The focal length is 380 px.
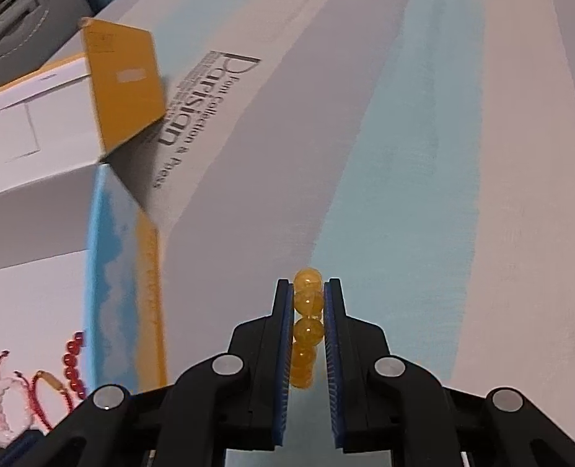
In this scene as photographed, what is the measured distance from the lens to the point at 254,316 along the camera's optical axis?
32.8cm

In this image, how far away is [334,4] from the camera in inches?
22.81

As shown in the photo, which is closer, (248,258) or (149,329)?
(149,329)

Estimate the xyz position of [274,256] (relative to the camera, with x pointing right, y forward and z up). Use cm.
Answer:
(-1.2, 35.5, -2.1)

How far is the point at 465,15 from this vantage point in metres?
0.514

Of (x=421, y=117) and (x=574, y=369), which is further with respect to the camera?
(x=421, y=117)

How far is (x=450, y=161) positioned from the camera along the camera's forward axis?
38.0cm

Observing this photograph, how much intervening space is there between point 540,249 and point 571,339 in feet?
0.314

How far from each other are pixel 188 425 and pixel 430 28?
61.7 centimetres

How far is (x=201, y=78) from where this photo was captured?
519 mm

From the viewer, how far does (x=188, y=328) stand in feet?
1.094

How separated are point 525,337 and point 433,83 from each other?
33.5 centimetres

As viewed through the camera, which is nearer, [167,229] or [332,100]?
[167,229]

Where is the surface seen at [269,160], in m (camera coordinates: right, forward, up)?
(-0.020, 0.414, 0.080)

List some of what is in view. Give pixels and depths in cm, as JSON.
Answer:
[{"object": "striped bedsheet", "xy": [457, 142], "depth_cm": 39.2}]

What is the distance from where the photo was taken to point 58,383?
316mm

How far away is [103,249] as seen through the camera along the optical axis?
10.33 inches

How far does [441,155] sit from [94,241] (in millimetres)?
348
